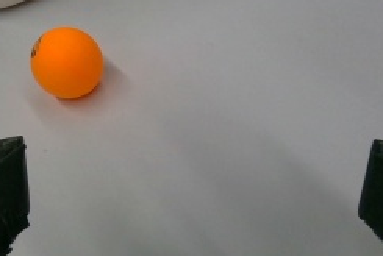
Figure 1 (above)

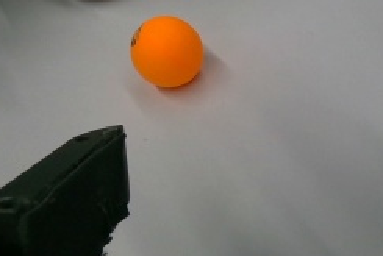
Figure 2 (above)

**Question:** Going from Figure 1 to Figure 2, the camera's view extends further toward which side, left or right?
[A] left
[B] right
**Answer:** A

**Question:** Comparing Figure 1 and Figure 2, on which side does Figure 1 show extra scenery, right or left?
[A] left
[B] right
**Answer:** B

